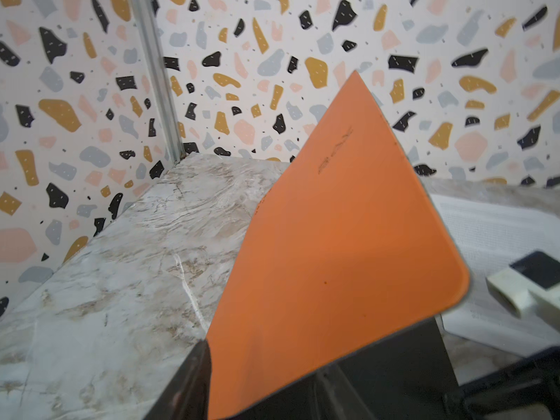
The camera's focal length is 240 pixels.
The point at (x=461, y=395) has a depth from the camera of 7.0 in.
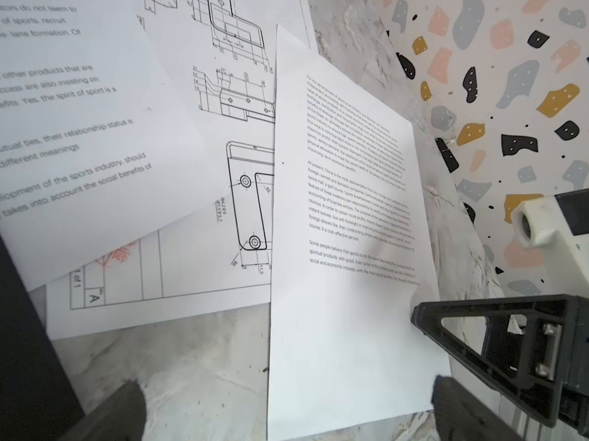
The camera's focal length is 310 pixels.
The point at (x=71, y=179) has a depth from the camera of 5.6 in.
